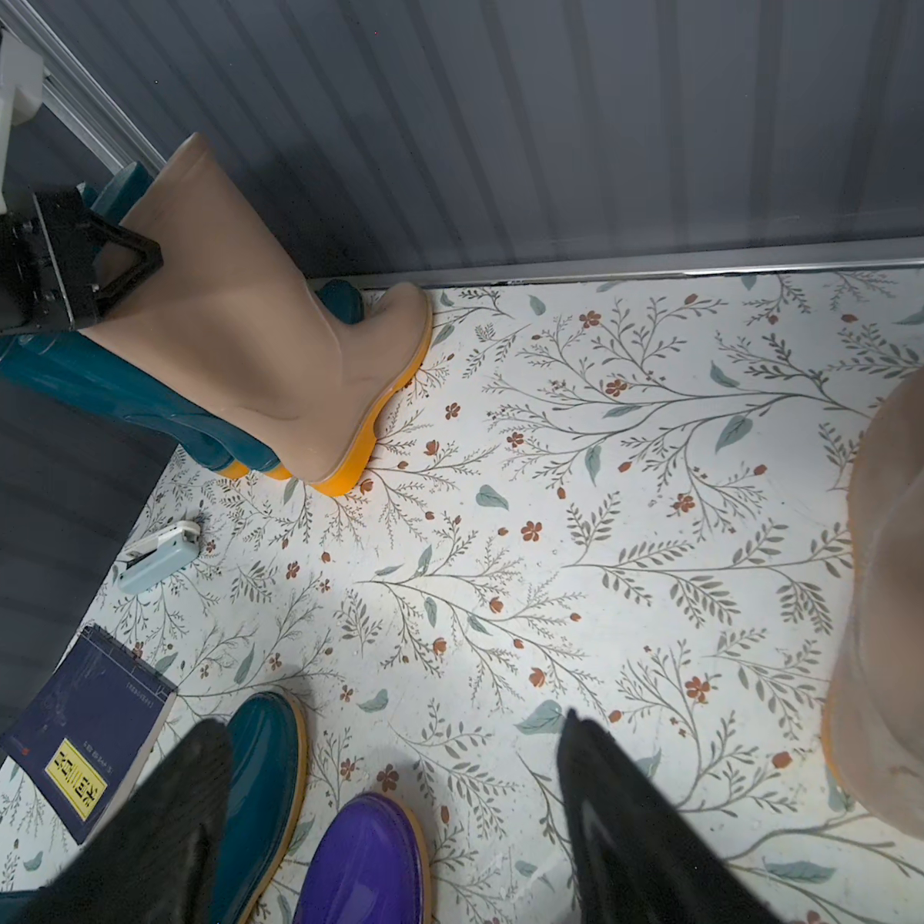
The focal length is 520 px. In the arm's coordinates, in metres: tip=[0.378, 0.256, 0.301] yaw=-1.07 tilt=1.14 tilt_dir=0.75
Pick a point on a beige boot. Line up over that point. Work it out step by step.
Beige boot: pixel (226, 329)
Going straight down, the gripper lands at: (629, 816)
Error right in the image: about -0.187 m
Error up in the image: about 0.272 m
Image right, in the arm's axes = (cos(yaw), sin(yaw)) = (cos(-1.07), sin(-1.07)) = (0.480, -0.877)
Image up, in the arm's axes = (-sin(yaw), cos(yaw)) = (0.877, 0.480)
Move = error right * image right + error up * image up = -0.187 * (0.480, -0.877) + 0.272 * (0.877, 0.480) = (0.149, 0.295) m
New position = tip + move = (0.378, 0.256) + (0.149, 0.295) = (0.527, 0.551) m
Length of the move = sqrt(0.149^2 + 0.295^2) = 0.330 m
Lined up already (within 0.02 m)? 0.330 >= 0.02, so no
